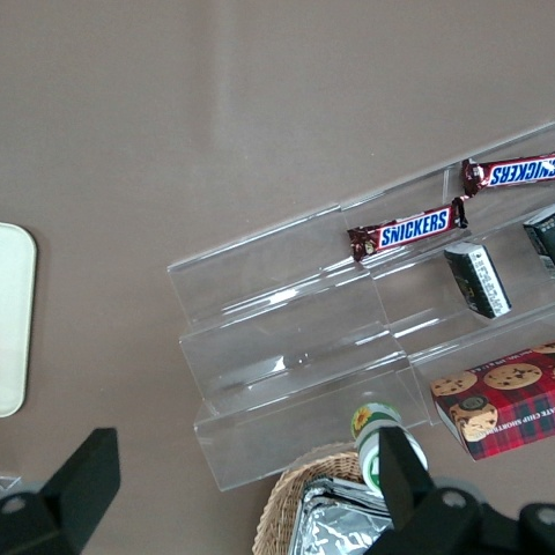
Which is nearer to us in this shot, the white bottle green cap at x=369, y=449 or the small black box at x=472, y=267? white bottle green cap
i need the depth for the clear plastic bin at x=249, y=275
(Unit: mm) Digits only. 576
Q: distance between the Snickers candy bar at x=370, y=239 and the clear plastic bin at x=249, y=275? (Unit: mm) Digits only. 159
